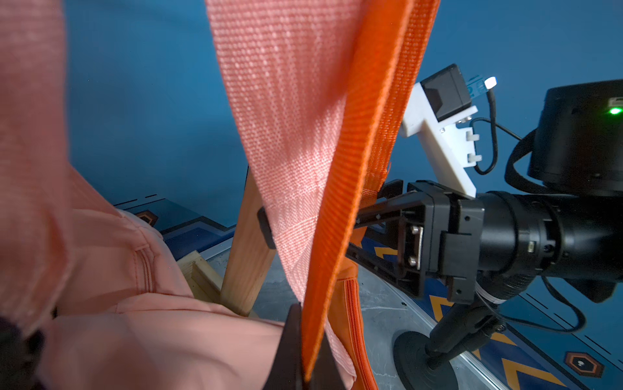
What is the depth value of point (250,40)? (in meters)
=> About 0.06 meters from the camera.
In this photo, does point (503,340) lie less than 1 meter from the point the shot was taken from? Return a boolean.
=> True
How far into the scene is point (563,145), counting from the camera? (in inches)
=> The depth is 6 inches.
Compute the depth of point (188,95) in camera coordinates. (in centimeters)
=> Looks like 28 centimeters.
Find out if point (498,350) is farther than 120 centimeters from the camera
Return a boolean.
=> False
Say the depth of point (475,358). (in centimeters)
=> Point (475,358) sits about 49 centimeters away.
